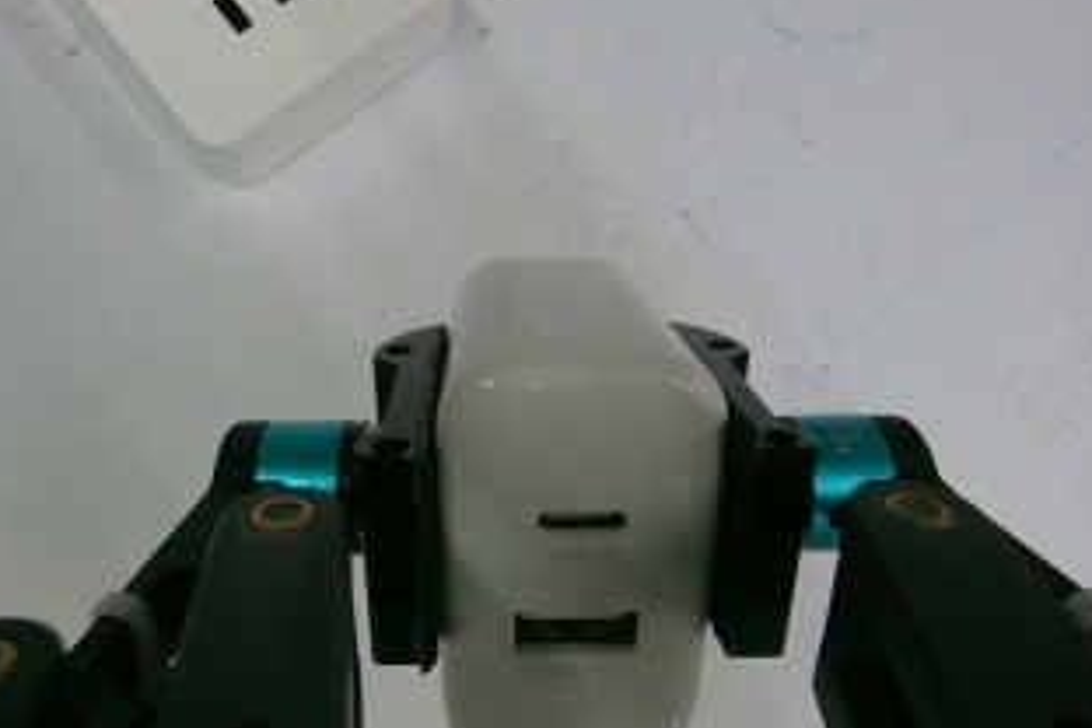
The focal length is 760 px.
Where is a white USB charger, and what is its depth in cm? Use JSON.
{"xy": [575, 533], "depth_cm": 8.5}
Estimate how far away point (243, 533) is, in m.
0.07
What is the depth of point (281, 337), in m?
0.22
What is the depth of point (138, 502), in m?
0.21
